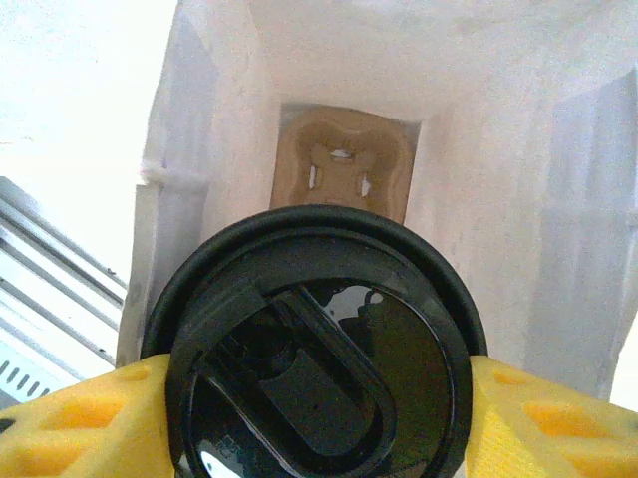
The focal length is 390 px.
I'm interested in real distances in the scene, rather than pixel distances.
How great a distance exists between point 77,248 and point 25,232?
0.154 ft

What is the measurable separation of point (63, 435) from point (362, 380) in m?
0.05

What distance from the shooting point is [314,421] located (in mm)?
81

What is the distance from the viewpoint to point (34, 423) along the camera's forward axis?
6.4 centimetres

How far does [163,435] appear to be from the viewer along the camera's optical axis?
8.3 centimetres

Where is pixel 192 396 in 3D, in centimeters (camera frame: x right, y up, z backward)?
(-2.5, -3.2, -7.9)

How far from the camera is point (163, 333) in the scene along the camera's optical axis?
0.309 feet

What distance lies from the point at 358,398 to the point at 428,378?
0.051 feet

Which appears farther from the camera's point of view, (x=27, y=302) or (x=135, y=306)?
(x=27, y=302)

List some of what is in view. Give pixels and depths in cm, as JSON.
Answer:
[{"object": "black-lidded takeout coffee cup", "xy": [319, 329], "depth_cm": 8.0}]

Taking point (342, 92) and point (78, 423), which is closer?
point (78, 423)

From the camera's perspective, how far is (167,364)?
86mm

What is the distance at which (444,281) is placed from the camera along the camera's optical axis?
0.10 metres

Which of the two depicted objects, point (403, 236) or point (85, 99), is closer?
point (403, 236)

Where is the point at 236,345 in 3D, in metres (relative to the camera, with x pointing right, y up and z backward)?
(-0.017, -0.022, -0.081)

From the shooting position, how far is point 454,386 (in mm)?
83

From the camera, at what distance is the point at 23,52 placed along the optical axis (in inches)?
13.01
